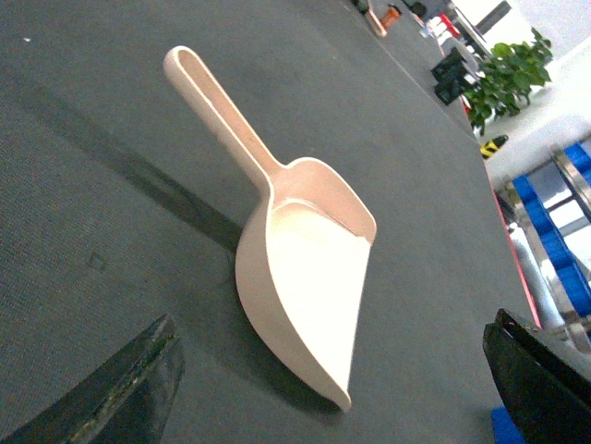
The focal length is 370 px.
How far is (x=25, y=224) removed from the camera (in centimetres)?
23.7

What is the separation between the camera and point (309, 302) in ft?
1.19

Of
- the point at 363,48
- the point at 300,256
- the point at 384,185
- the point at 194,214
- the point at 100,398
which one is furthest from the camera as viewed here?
the point at 363,48

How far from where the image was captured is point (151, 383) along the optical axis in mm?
83

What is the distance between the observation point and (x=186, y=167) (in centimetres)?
35.3

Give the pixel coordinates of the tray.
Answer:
(305, 277)

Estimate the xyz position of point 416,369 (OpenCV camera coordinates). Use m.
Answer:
(0.130, 0.162, 0.426)

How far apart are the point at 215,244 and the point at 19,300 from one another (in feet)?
0.48

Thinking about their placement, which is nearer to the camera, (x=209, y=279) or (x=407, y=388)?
(x=209, y=279)

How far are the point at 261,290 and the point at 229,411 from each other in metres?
0.09

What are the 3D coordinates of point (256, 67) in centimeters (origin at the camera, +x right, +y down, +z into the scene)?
(-7.4, -25.0, 56.9)

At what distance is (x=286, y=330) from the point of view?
27.3 cm

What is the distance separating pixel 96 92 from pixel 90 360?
235 mm

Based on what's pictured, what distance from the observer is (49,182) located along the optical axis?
261 millimetres

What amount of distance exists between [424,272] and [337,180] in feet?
0.78

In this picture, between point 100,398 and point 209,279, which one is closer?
point 100,398

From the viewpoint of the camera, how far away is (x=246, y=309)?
0.30 m

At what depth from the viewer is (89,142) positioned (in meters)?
0.30
